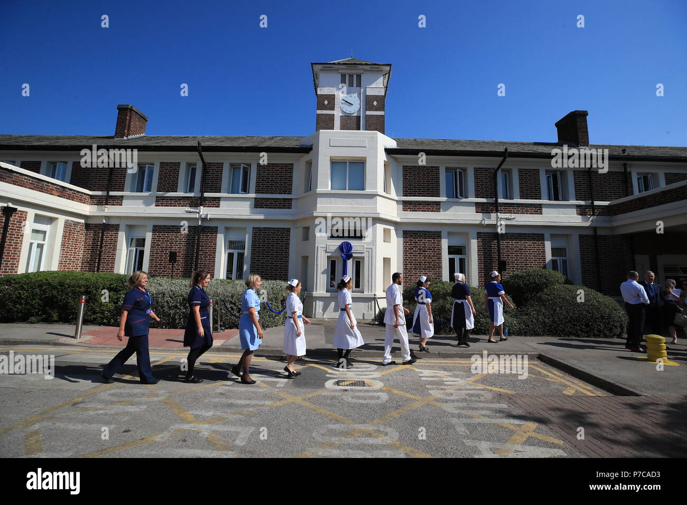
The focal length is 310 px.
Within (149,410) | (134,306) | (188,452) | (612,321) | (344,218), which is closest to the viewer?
(188,452)

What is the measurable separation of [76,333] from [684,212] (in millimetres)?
19140

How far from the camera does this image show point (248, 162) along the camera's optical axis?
1501cm

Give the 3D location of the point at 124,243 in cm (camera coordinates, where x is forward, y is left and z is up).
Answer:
(1460, 1020, 43)

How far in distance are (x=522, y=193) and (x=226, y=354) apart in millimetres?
14441

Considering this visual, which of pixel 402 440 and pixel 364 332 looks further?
pixel 364 332

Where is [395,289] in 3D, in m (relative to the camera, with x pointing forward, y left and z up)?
(6.72, -1.12, -0.80)

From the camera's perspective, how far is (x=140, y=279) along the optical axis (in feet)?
17.1

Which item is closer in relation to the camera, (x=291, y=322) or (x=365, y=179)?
(x=291, y=322)

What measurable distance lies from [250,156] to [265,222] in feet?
11.0

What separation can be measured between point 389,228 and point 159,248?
1061 cm

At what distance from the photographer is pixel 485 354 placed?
24.5 ft

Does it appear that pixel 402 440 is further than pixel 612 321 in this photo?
No

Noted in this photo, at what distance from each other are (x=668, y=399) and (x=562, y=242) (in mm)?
11873

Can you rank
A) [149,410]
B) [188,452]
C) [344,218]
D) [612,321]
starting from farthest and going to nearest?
[344,218], [612,321], [149,410], [188,452]

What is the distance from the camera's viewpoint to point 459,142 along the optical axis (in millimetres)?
17672

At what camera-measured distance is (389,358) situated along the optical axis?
22.0ft

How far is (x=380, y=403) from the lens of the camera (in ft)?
14.5

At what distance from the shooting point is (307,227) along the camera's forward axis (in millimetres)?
13992

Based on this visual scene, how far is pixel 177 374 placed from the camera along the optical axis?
18.6 ft

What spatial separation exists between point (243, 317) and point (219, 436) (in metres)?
2.25

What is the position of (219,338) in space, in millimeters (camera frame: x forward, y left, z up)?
(8523, 3368, -2334)

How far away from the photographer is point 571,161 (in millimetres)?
14750
